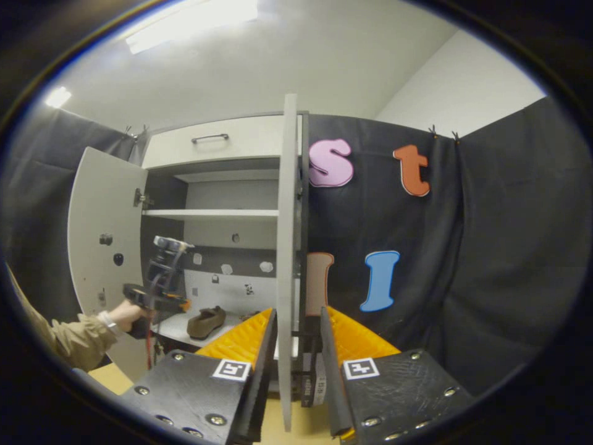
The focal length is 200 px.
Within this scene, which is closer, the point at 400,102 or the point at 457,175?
the point at 457,175

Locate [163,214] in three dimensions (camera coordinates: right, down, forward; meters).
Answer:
(-0.392, -0.031, 0.487)

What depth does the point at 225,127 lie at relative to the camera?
47.6cm

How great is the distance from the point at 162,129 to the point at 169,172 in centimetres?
18.1

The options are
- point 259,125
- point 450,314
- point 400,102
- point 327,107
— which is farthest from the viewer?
point 327,107

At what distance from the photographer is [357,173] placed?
2.277 ft

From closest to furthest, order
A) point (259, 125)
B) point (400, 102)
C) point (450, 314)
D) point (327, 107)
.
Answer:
point (259, 125)
point (450, 314)
point (400, 102)
point (327, 107)

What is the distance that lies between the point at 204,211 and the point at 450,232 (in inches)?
37.64

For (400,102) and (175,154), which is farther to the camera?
(400,102)

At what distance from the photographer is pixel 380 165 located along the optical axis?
0.70 meters

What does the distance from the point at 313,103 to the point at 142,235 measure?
1.88 metres

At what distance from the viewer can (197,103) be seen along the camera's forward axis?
136.8 centimetres

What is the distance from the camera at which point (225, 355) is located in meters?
0.07

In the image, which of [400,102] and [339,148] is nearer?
[339,148]

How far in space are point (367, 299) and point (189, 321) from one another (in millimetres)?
637

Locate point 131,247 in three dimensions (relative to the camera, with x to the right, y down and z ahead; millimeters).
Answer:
(-484, 78, 426)

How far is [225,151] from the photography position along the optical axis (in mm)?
467

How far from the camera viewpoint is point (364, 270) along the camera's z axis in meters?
0.66

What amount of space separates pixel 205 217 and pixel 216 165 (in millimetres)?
191

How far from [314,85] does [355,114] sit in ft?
2.02

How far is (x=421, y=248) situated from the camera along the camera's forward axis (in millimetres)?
678

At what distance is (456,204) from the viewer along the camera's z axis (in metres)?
0.69

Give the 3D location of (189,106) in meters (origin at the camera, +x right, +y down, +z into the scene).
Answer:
(-1.033, -1.271, 1.380)
